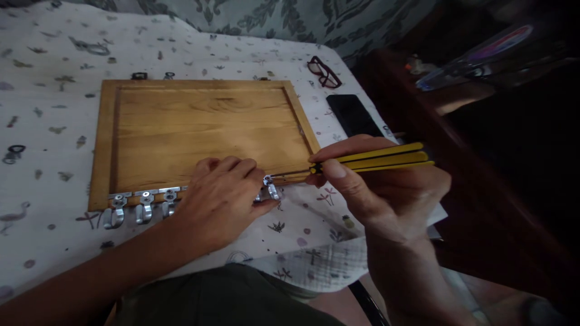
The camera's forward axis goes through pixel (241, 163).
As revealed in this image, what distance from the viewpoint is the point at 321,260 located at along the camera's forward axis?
12.40 inches

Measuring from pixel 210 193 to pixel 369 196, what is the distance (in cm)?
12.7

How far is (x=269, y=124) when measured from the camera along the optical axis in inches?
10.39

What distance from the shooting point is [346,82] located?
381 millimetres

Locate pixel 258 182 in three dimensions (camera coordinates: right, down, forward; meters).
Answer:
(0.017, 0.026, 0.144)

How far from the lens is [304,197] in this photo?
9.04 inches

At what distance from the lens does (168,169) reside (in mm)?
210

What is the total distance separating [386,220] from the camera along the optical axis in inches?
4.14

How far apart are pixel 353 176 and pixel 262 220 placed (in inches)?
6.01

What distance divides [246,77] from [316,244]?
1.412ft

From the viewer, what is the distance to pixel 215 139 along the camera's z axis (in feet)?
0.78

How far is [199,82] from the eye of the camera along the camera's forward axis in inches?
10.57

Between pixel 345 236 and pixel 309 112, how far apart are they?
30.6cm

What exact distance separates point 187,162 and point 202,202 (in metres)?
0.11

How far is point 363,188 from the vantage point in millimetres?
105

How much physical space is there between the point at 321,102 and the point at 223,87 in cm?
21.8

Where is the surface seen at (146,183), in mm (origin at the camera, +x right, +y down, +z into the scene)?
(-134, 38, 201)

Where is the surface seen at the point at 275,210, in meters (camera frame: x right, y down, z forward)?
(0.051, 0.096, 0.216)
